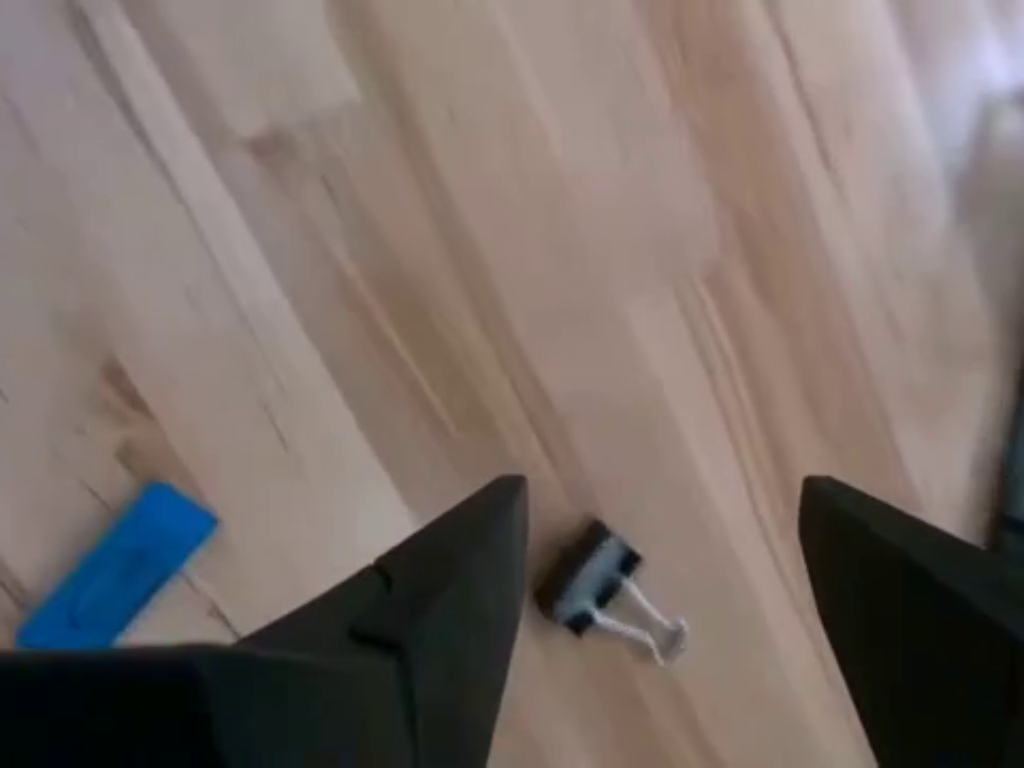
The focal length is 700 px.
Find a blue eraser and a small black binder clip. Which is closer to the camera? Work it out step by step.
Blue eraser: at (120, 564), depth ≈ 18.0 cm
Small black binder clip: at (600, 581), depth ≈ 22.1 cm
Depths: 18.0 < 22.1
Closer: blue eraser
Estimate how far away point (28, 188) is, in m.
0.170
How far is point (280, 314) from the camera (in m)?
0.191
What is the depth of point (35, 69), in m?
0.168
